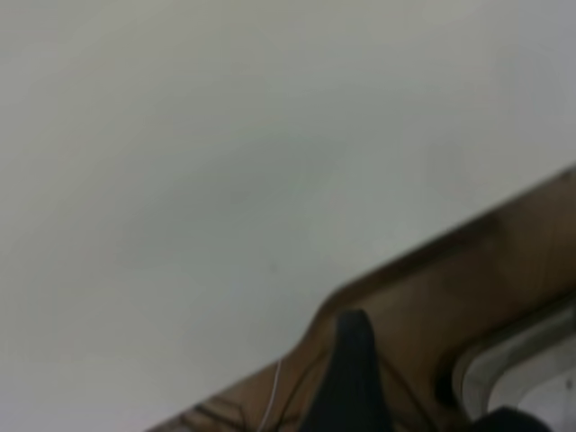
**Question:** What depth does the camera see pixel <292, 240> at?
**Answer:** 15.0 inches.

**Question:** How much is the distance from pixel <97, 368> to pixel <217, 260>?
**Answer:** 4.3 inches.

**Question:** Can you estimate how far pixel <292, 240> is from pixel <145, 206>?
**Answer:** 4.3 inches.

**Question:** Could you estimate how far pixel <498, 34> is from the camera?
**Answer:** 15.5 inches.

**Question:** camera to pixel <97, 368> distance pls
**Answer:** 14.8 inches.

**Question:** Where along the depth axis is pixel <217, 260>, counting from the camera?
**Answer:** 15.1 inches.

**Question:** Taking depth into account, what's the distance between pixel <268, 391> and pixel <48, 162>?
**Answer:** 9.1 inches.

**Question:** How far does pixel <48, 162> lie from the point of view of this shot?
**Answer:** 16.1 inches.

